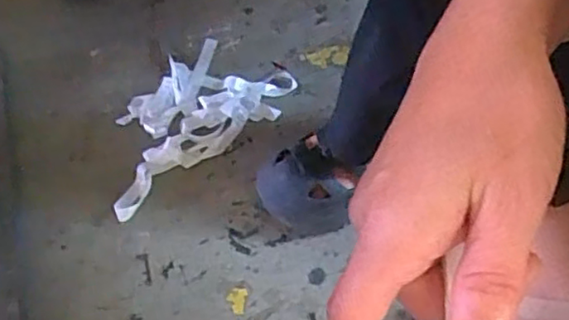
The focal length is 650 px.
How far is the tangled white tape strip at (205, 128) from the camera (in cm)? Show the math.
Edges: (113, 210), (298, 83)
Real size ≈ 29.6 cm
Apparent size = sqrt((298 - 113)^2 + (210 - 83)^2) = 224 px
Distance = focal length * real size / apparent size = 650 * 29.6 / 224 = 85.9 cm
